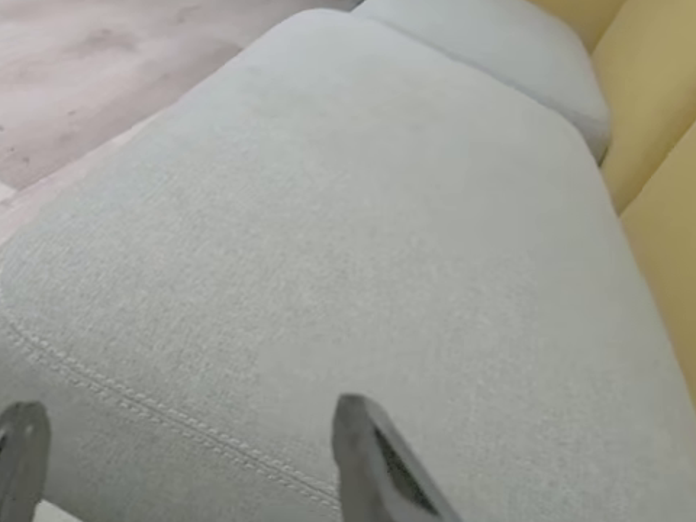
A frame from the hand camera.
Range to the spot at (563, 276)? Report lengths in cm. about 70.9 centimeters
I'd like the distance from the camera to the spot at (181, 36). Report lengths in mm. about 2014 millimeters
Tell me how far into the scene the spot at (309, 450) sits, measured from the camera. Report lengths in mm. about 404 millimeters
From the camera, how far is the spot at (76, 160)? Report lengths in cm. about 123.0 centimeters
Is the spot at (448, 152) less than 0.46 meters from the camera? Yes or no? no
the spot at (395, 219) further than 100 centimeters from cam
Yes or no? no
